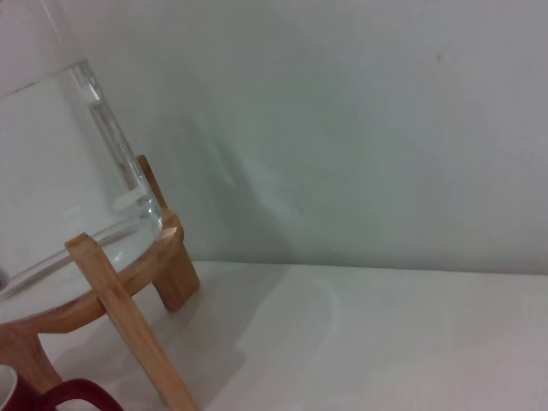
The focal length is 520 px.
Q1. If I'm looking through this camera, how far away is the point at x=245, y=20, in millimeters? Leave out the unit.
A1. 384

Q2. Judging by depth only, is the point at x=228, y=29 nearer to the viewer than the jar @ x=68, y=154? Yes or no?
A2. no

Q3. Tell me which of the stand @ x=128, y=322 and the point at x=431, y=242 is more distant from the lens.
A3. point at x=431, y=242

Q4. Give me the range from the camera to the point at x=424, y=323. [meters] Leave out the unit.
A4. 0.359

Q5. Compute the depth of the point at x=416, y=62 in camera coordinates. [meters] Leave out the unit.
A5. 0.340

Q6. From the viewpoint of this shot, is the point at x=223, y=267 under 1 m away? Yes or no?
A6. yes

